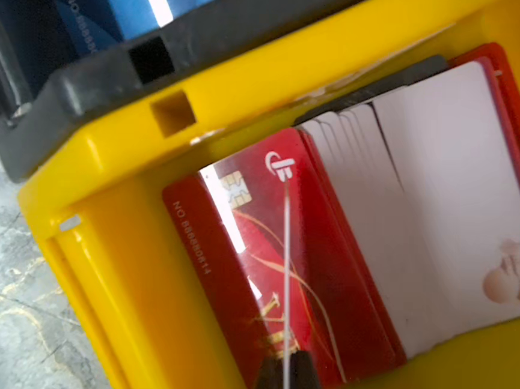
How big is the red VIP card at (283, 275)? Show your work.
Actual span ≈ 8.5 cm
Opposite edges: (230, 156), (333, 387)
Span in the image = sqrt((333 - 230)^2 + (387 - 156)^2) = 253 px
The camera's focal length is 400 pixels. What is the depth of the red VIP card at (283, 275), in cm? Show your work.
Depth = focal length * actual span / span in the image = 400 * 8.5 / 253 = 13.4 cm
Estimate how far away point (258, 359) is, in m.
0.15
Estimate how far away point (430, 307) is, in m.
0.14
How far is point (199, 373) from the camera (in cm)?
12.4
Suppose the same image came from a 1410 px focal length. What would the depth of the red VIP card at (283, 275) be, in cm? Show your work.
Depth = focal length * actual span / span in the image = 1410 * 8.5 / 253 = 47.4 cm
